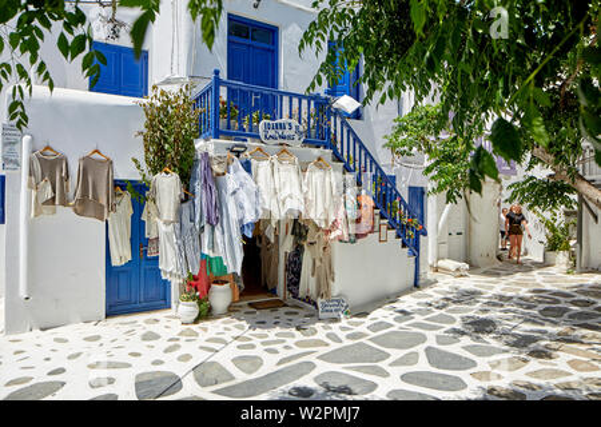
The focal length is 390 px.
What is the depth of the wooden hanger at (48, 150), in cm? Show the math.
Edge pixels: (39, 151), (58, 151)
True size ≈ 33.6 cm
Size in pixels = 58 − 39 = 19 px
Depth = focal length × true size / size in pixels = 390 × 33.6 / 19 = 689.7 cm
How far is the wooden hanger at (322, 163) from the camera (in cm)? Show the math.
Edge pixels: (317, 157), (329, 168)
True size ≈ 33.0 cm
Size in pixels = √((329 − 317)² + (168 − 157)²) = 16 px
Depth = focal length × true size / size in pixels = 390 × 33.0 / 16 = 804.4 cm
